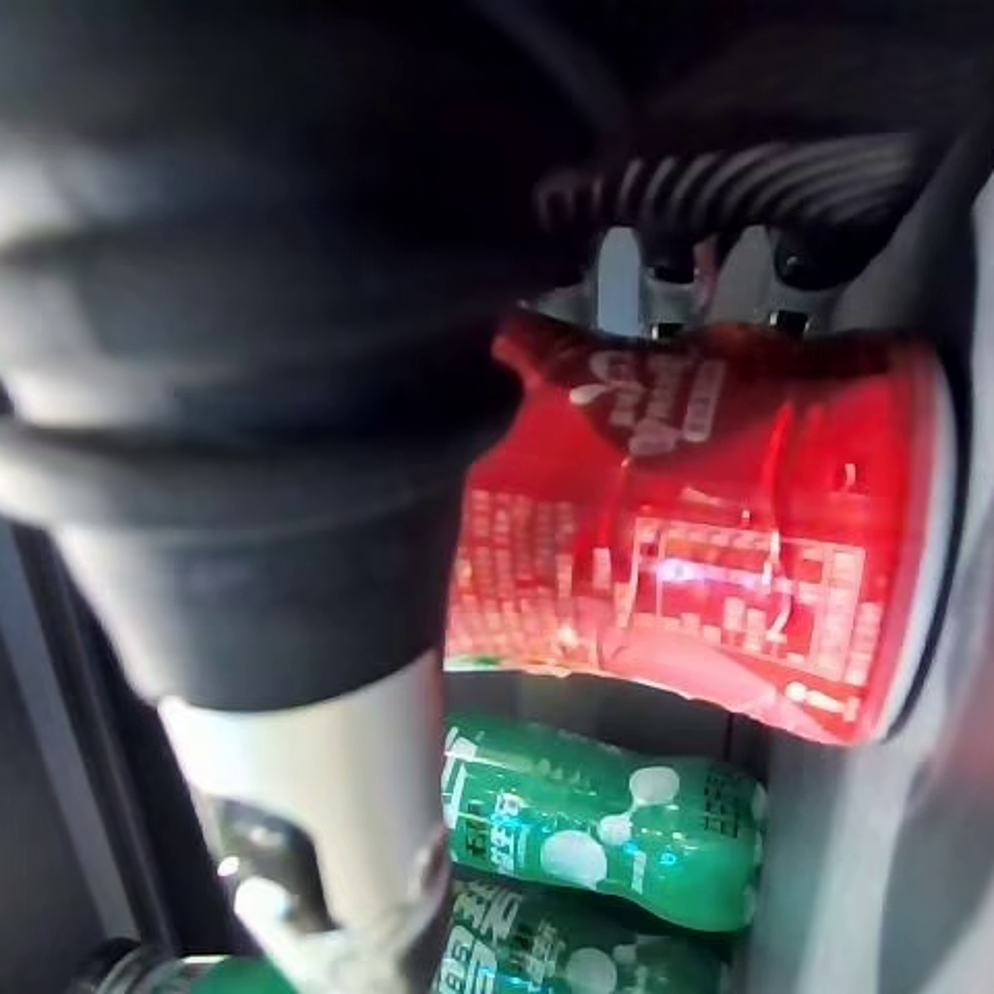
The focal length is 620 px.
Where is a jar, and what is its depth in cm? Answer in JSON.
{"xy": [740, 539], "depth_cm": 8.3}
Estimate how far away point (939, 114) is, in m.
0.063
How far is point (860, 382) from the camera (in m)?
0.084
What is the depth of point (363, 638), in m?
0.062
